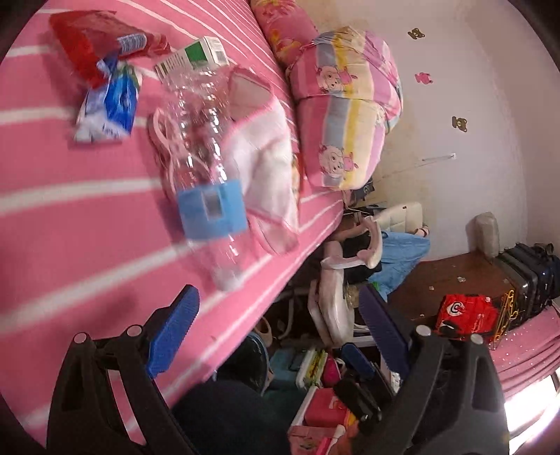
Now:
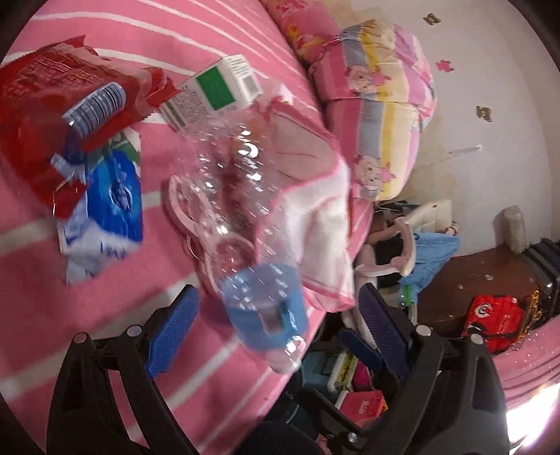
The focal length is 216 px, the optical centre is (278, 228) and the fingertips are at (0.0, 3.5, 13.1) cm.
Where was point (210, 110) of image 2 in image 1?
[191, 69]
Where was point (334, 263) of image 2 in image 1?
[277, 195]
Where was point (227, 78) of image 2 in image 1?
[205, 49]
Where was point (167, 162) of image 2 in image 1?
[155, 103]
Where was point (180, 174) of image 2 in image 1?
[162, 108]
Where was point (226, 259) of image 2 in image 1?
[186, 172]
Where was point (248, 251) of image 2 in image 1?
[204, 173]
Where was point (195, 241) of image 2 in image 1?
[165, 156]
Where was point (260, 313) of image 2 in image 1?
[202, 193]
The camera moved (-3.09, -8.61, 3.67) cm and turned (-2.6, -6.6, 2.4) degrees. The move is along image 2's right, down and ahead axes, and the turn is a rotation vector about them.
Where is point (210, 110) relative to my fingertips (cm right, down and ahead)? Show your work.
Match in image 1: (191, 69)
Lens distortion: too large to triangulate
Depth by eye: about 13.4 cm
Right of the camera: about -4.9 cm
Down from the camera: about -8.6 cm
Offset = (right, down, depth) - fingertips = (-4.9, -8.6, 13.4) - (0.0, 3.5, 13.1) = (-4.9, -12.1, 0.3) cm
Between the fingers? no
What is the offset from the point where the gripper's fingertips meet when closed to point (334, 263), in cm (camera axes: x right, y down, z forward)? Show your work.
Match in image 1: (277, 195)
Lens distortion: small
With the camera's turn undone = (277, 195) rotated by (2.6, 6.6, -2.4) degrees = (300, 184)
Shift in y = 184 - 263 = -79 px
Pixels from centre = 184 - 228 = -44 px
Depth = (focal length * move down - pixels from centre * move ahead) / shift = (216 * (-8.61) - (-44) * 3.67) / (-79) = (-1859.76 - (-161.48)) / (-79) = -1698.28 / (-79) = 21.5 cm
Right of the camera: about 5.8 cm
Down from the camera: about 3.6 cm
Offset = (right, down, depth) - fingertips = (5.8, 3.6, 21.5) - (0.0, 3.5, 13.1) = (5.8, 0.1, 8.4) cm
Between the fingers? no
